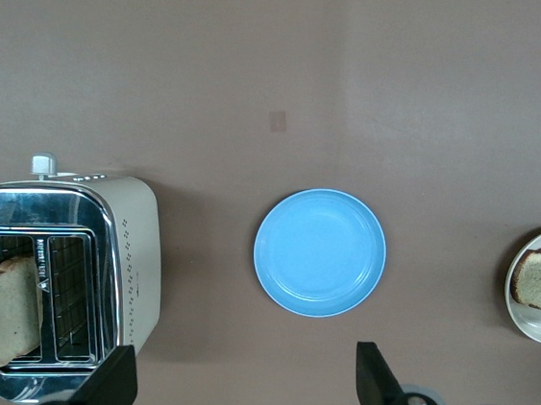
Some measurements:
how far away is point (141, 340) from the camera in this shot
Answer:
47.8cm
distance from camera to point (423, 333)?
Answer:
60.1cm
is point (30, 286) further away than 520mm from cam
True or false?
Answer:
False
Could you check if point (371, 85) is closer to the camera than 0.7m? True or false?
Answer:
True
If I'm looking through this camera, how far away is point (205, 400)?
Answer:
60.6cm
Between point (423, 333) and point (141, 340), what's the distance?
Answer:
43.7cm
